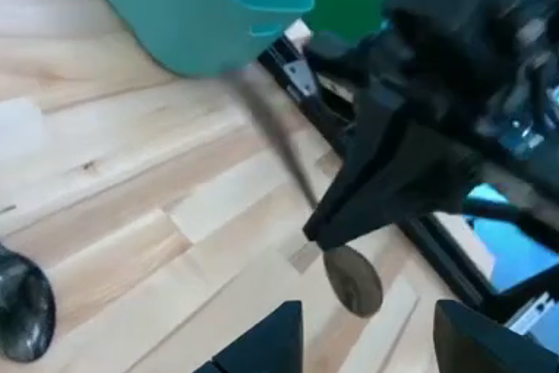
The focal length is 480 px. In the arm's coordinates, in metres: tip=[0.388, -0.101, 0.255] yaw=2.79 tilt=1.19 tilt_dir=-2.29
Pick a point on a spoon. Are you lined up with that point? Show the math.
Spoon: pixel (10, 291)
Going straight down, the gripper lands: below the picture
Gap right in the picture ≈ -0.055 m
Gap up in the picture ≈ 0.104 m
Picture right, in the arm's axes = (cos(yaw), sin(yaw)) = (cos(2.79), sin(2.79)) = (-0.939, 0.344)
Picture up, in the arm's axes = (-sin(yaw), cos(yaw)) = (-0.344, -0.939)
Move = gap right × picture right + gap up × picture up = -0.055 × (-0.939, 0.344) + 0.104 × (-0.344, -0.939) = (0.016, -0.117) m
Target = tip + move = (0.388, -0.101) + (0.016, -0.117) = (0.404, -0.218) m
Length of the move = √(0.016² + (-0.117)²) = 0.118 m
Lined up (within 0.02 m)? 0.118 ≥ 0.02, so no
